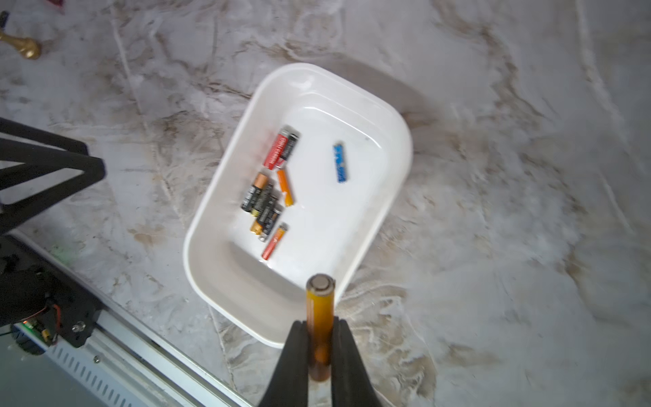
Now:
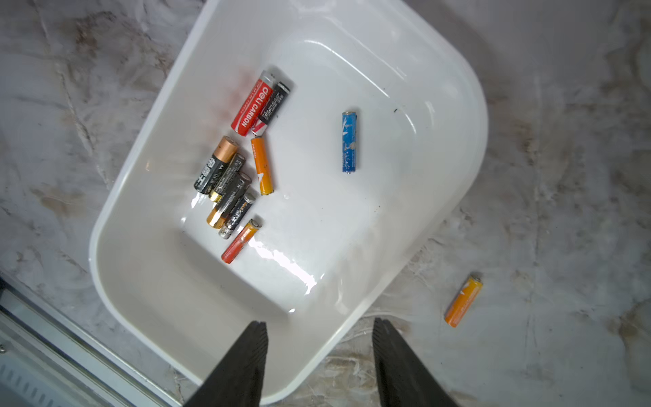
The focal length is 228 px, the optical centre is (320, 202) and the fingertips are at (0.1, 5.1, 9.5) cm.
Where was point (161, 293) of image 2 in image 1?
[223, 281]
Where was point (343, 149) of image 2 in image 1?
[336, 168]
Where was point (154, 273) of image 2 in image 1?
[217, 269]
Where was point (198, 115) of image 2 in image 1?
[244, 160]
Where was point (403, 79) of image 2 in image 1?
[368, 120]
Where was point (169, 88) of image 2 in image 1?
[231, 145]
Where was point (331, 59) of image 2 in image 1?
[322, 115]
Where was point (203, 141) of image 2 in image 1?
[246, 177]
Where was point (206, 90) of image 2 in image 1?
[249, 144]
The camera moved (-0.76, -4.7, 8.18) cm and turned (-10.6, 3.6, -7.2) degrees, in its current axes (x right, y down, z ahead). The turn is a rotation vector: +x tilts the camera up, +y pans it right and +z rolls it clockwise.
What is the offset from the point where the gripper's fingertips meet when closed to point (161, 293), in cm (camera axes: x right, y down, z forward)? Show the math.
In image 1: (223, 281)
Lens distortion: small
With the camera's turn undone = (223, 281) rotated by (10.6, -3.6, 7.2) degrees = (203, 225)
Parallax in y = 225 - 293 = -68 px
Pixels from centre = 225 - 202 = 23 px
Depth = (focal length * move down - pixels from centre * move ahead) / parallax = (228 * (-4.7) - 23 * 8.18) / (-68) = (-1071.6 - 188.14) / (-68) = -1259.74 / (-68) = 18.5 cm
Right of the camera ~ -12.9 cm
Down from the camera ~ 6.9 cm
Offset = (right, down, depth) - fingertips = (-12.9, 6.9, 18.5) - (0.1, 5.1, 9.5) = (-13.0, 1.8, 9.0) cm
Between the fingers? no
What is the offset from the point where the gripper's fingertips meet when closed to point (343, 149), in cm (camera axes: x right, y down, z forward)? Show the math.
In image 1: (336, 168)
Lens distortion: small
With the camera's turn undone = (336, 168) rotated by (10.6, -3.6, 7.2) degrees = (329, 125)
Parallax in y = 125 - 149 = -24 px
Pixels from centre = 125 - 202 = -77 px
Depth = (focal length * move down - pixels from centre * move ahead) / parallax = (228 * (-4.7) - (-77) * 8.18) / (-24) = (-1071.6 - (-629.86)) / (-24) = -441.74 / (-24) = 18.4 cm
Right of the camera ~ 1.8 cm
Down from the camera ~ -3.9 cm
Offset = (right, down, depth) - fingertips = (1.8, -3.9, 18.4) - (0.1, 5.1, 9.5) = (1.7, -9.0, 8.9) cm
Between the fingers? no
